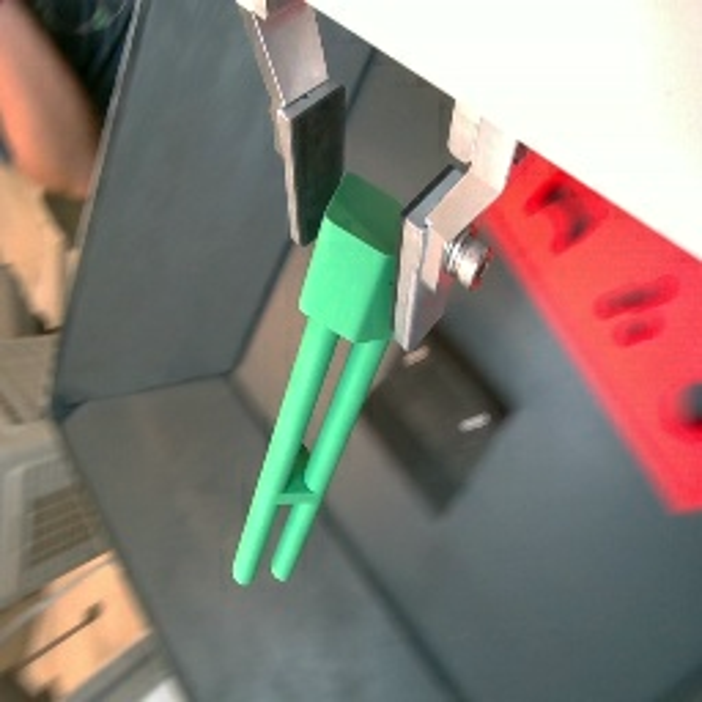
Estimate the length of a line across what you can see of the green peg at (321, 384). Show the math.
Actual span ≈ 2.8 cm
Opposite edges: (291, 377), (366, 396)
Apparent span = sqrt((366 - 291)^2 + (396 - 377)^2) = 77 px
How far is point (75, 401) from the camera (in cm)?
57.4
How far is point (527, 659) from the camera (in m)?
0.41
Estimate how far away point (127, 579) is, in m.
0.50
